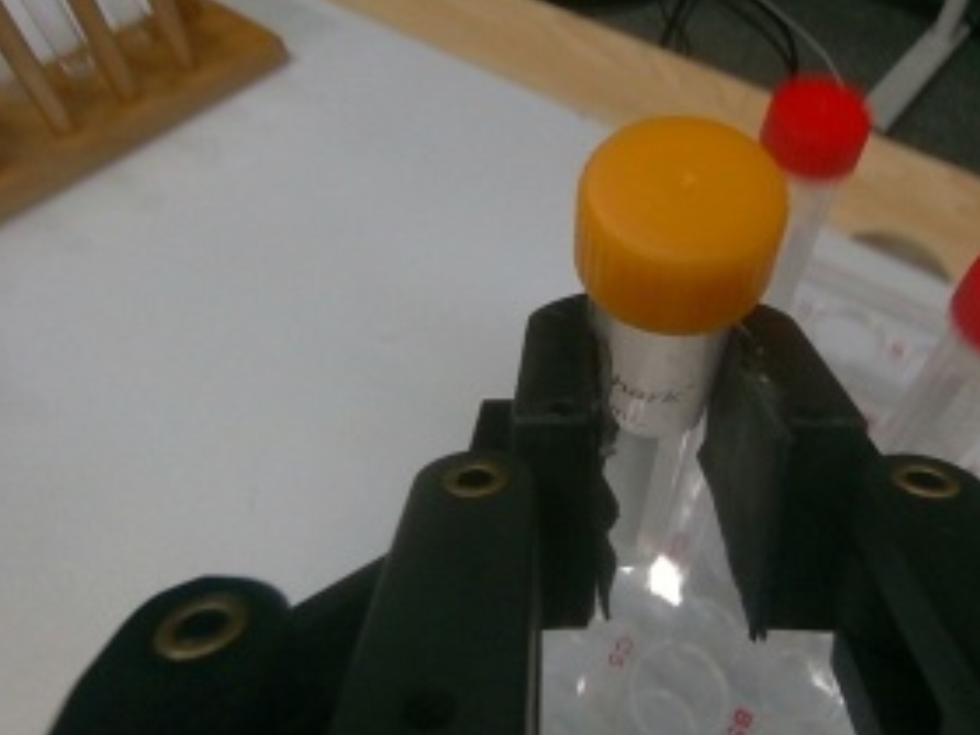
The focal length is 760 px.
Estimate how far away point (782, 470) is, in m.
0.07
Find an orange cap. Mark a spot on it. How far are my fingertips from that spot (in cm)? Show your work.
Where the fingertips would meet: at (639, 365), depth ≈ 11.2 cm
Orange cap: at (680, 197), depth ≈ 6.0 cm
Forward = object depth - fingertip depth = 6.0 - 11.2 = -5.2 cm
Right of the fingertips ≈ -0.1 cm
Down from the fingertips ≈ -1.6 cm
Straight-line distance = √(forward² + right² + down²) = √((-5.2)² + (-0.1)² + (-1.6)²) = 5.4 cm
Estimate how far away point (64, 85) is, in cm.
33.0
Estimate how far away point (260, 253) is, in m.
0.30
